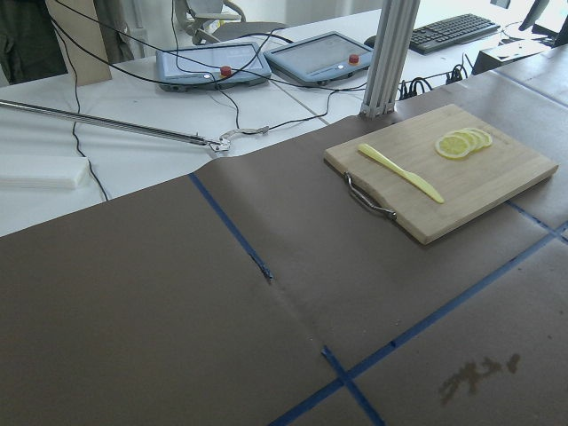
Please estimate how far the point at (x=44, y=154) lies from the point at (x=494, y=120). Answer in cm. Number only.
92.9
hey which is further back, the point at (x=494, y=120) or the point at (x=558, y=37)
point at (x=558, y=37)
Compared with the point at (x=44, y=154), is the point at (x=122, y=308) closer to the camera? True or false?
true
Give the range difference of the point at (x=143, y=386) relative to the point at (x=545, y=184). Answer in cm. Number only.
-27.2
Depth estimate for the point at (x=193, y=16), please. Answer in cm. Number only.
183.8
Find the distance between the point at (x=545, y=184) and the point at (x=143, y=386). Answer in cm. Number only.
68.2
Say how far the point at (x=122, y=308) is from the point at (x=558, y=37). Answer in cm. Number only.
141.0
